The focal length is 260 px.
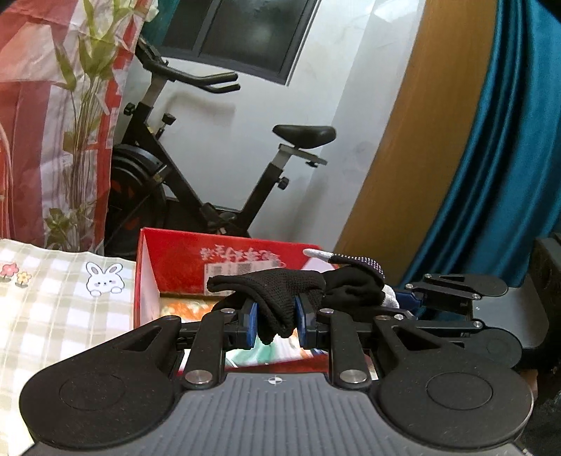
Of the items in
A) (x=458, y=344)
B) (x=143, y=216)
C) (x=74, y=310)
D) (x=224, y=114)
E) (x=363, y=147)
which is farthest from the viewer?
(x=224, y=114)

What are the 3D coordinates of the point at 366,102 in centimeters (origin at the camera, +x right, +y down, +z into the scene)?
(36.9, -55.5, 93.0)

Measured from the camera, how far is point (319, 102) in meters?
1.164

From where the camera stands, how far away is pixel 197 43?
104.1 centimetres

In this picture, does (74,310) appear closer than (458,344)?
No

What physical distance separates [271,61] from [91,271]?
51.06 inches

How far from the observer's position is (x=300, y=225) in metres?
1.369

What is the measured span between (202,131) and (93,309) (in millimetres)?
1050

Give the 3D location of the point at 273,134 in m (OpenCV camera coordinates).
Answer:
(-0.017, -0.504, 1.215)

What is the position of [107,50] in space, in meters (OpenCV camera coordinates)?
(-0.480, -0.529, 0.478)

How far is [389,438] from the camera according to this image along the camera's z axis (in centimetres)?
3.7

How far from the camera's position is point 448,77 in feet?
1.929

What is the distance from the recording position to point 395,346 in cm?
7.2

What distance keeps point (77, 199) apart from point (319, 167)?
106.9cm

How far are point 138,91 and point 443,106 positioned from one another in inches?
46.08

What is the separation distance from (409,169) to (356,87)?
1.840 feet

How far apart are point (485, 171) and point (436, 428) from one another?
0.990m

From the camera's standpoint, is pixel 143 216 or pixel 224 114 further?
pixel 224 114

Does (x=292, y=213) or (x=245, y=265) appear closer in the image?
(x=245, y=265)

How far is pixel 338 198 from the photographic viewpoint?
1.019 meters

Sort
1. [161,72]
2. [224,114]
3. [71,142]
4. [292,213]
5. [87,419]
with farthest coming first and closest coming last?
[292,213], [224,114], [161,72], [71,142], [87,419]

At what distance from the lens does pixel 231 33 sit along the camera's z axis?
1.054m

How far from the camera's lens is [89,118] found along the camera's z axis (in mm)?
554
